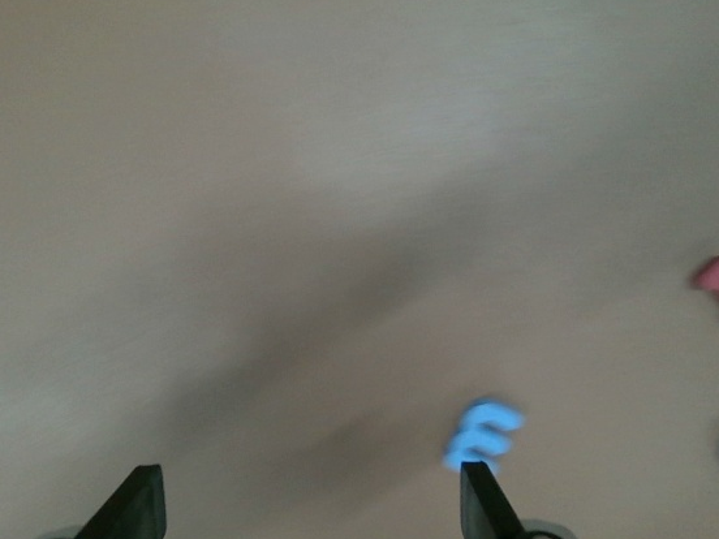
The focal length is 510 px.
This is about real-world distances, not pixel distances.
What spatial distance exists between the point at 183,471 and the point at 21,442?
0.284 ft

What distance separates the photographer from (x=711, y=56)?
0.220m

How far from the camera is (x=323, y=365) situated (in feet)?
0.797

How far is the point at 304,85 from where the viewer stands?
226 mm

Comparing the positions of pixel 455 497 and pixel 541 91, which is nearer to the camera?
pixel 541 91

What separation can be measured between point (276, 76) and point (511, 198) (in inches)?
4.66

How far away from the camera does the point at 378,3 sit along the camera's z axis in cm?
22.1

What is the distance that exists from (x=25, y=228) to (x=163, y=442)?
12.5 cm

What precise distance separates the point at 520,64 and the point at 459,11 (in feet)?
0.115

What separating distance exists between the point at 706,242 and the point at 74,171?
293 mm

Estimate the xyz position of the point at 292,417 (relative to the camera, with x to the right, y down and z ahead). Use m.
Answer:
(-0.033, 0.073, 0.247)

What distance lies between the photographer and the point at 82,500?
25.6 cm

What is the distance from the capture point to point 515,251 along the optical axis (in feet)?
0.766

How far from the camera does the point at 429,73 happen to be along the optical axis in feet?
0.735

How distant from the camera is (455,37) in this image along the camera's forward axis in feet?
0.728

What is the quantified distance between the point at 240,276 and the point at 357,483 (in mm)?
119

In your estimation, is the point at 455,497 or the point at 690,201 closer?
the point at 690,201

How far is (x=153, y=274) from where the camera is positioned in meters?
0.239

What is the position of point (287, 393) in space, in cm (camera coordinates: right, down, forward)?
(-3.6, 6.1, 24.5)

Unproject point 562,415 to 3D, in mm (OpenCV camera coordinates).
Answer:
(98, 71, 243)
